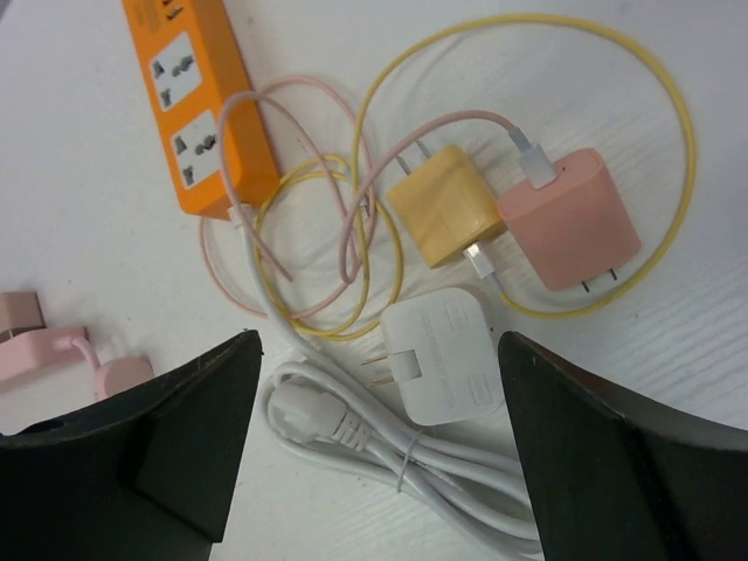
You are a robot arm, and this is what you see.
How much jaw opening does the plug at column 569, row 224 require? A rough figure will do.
The breadth of the plug at column 569, row 224 is about 0.04 m.
